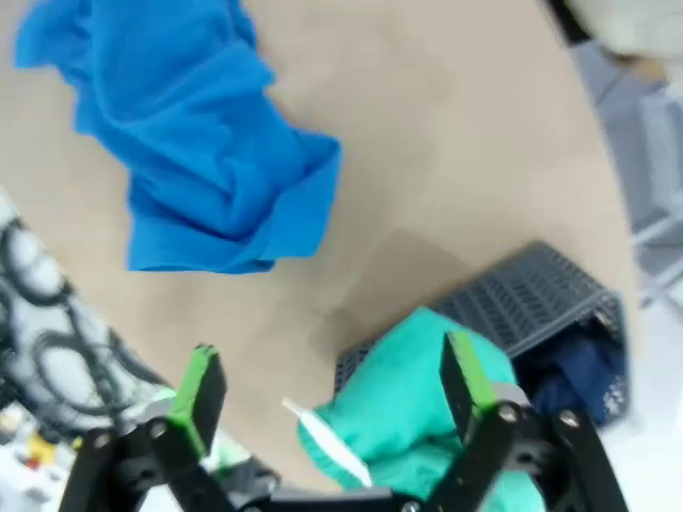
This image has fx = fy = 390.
Q: The point at (x=137, y=288) is how far from the camera? Answer in centimetres.
A: Around 39.4cm
Q: How far is the point at (x=83, y=427) from me, looking through this camera? Answer in centimetres.
A: Around 71.3cm
Q: How far is the point at (x=200, y=249) from me, looking through this camera? Answer in centimetres.
A: Around 25.7cm
Q: camera to the point at (x=614, y=463) distance pls
Answer in centimetres.
A: Around 108.2cm
